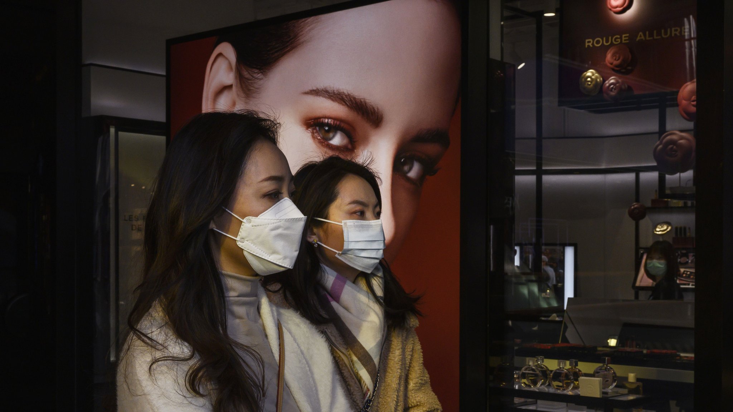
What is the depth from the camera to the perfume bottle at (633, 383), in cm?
280.1
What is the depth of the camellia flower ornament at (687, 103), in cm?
269.5
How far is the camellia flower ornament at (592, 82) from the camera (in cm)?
296.1
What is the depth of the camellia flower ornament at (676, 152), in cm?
271.7
